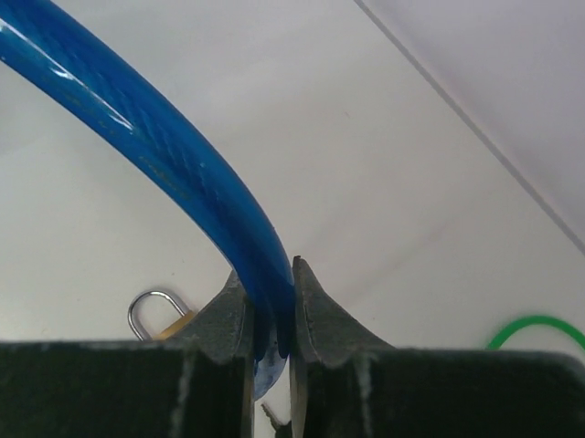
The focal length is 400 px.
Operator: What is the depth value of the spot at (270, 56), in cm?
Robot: 61.1 cm
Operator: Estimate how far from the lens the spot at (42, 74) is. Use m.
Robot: 0.062 m
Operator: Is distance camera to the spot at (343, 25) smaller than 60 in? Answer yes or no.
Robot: Yes
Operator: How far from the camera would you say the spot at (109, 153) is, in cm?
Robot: 48.8 cm
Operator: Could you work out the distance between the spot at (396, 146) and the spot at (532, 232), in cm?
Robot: 24.7 cm
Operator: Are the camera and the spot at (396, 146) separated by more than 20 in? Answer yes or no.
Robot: Yes
